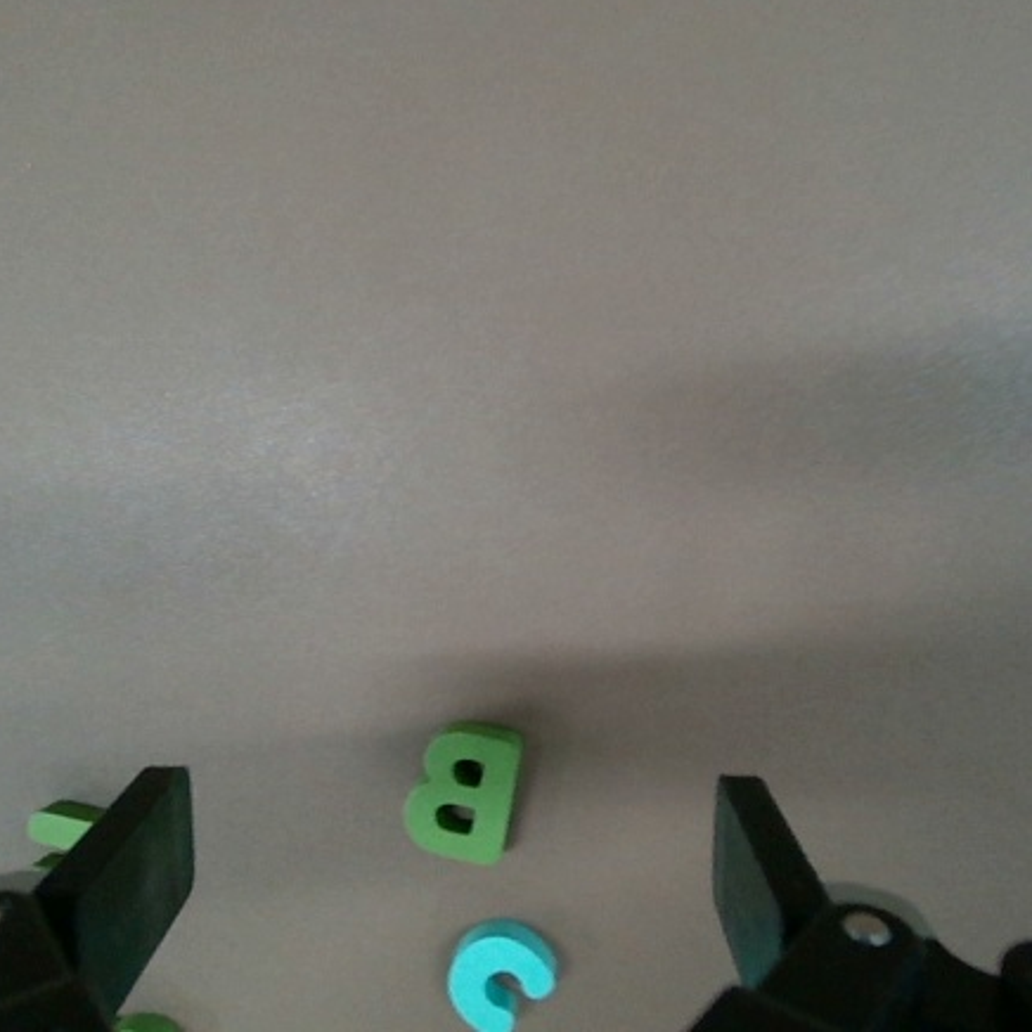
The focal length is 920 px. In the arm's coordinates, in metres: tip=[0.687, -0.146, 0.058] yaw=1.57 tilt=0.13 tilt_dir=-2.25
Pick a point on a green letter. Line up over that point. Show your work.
Green letter: at (460, 808)
Going straight down, the gripper lands at: (488, 740)
Error right in the picture ≈ -0.009 m
Error up in the picture ≈ -0.019 m
Picture right, in the arm's axes = (cos(yaw), sin(yaw)) = (cos(1.57), sin(1.57)) = (0.001, 1.000)
Picture up, in the arm's axes = (-sin(yaw), cos(yaw)) = (-1.000, 0.001)
Move = error right · picture right + error up · picture up = -0.009 · (0.001, 1.000) + (-0.019) · (-1.000, 0.001) = (0.019, -0.009) m
Target = tip + move = (0.687, -0.146) + (0.019, -0.009) = (0.706, -0.155) m
Distance to move = √(0.019² + (-0.009)²) = 0.021 m
Lined up to begin with (within 0.02 m)? 0.021 ≥ 0.02, so no
